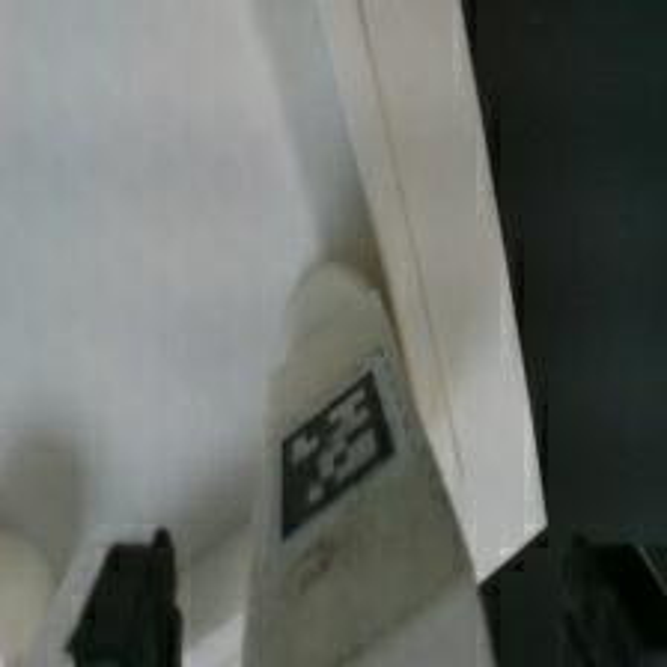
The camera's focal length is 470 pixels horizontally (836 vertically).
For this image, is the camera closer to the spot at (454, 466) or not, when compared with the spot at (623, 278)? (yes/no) Yes.
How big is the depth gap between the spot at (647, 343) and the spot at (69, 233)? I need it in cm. 3.0 centimetres.
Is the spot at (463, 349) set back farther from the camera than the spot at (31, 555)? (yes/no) No.
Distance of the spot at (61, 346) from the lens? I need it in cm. 13.7 centimetres.
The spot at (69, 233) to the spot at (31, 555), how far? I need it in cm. 6.0 centimetres.
